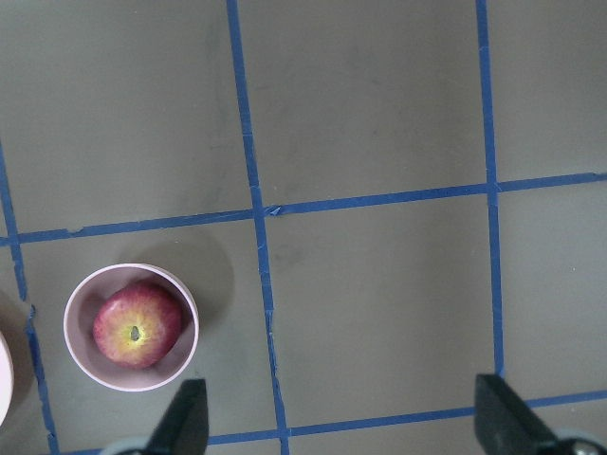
1. fingers to the plate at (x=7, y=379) how far
Give it in centimeters. A rough figure will do.
The plate is 42 cm away.
2. Identify whether the apple is left or right of the gripper in the image.
Pretty sure it's left.
3. If you want to line up with the bowl at (x=108, y=280), is it a left or a right move?
Should be left.
4. distance from camera to the apple, in centimeters? A rough figure will do.
About 38 cm.
5. How far is the bowl at (x=108, y=280) beyond where the jaws currently end, along the gripper axis, in centimeters? A rough figure will do.
Approximately 25 cm.
